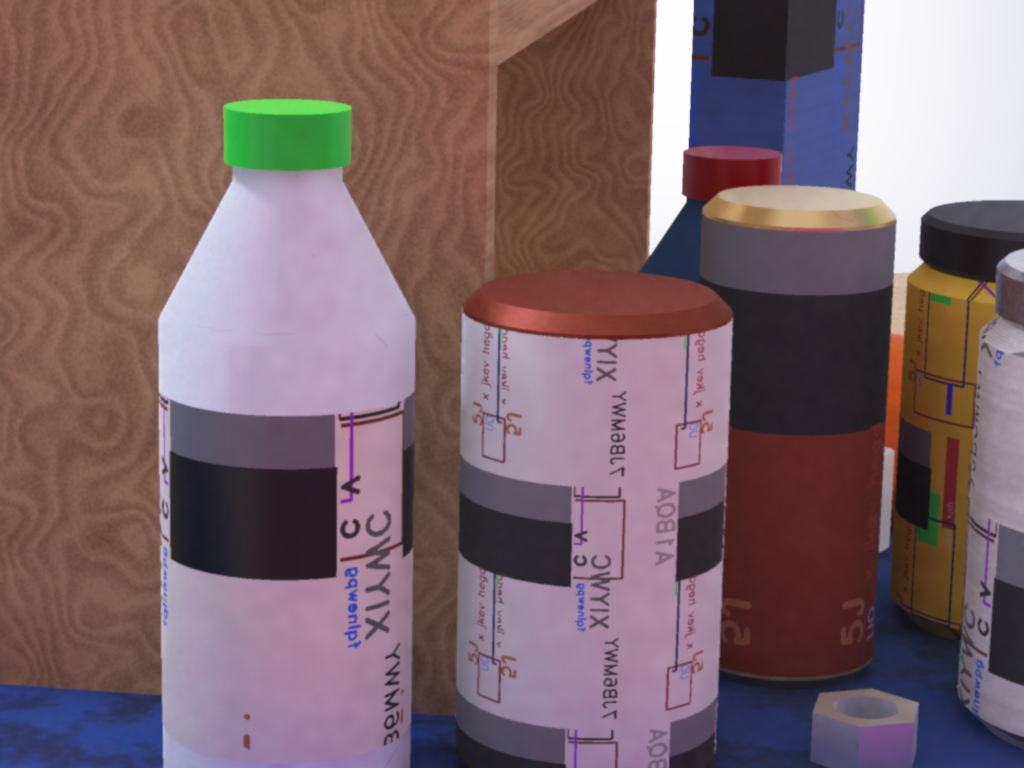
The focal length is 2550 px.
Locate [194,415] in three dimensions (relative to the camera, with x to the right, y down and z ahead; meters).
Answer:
(-0.074, 0.007, 0.593)

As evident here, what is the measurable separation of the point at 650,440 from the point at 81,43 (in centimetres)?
18.4

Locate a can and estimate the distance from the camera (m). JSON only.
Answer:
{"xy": [591, 520], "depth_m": 0.602}

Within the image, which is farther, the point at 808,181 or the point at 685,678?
the point at 808,181

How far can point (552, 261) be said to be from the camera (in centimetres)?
112.3

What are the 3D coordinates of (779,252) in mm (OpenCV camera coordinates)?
(71, -35, 677)

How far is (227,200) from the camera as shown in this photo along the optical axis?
0.60 m

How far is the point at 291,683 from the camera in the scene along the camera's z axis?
600 mm

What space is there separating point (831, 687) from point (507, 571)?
0.14 meters

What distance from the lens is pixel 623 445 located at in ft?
1.96

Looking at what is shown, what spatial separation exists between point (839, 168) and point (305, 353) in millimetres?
436

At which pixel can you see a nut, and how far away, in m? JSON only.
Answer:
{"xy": [864, 730], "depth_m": 0.641}

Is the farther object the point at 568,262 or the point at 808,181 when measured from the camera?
the point at 568,262

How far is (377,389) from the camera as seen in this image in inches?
23.41

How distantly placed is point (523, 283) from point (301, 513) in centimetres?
8.5

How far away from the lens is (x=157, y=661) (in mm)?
690

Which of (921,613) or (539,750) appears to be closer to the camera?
(539,750)

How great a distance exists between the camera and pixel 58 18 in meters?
0.66

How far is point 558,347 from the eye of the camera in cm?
59.4
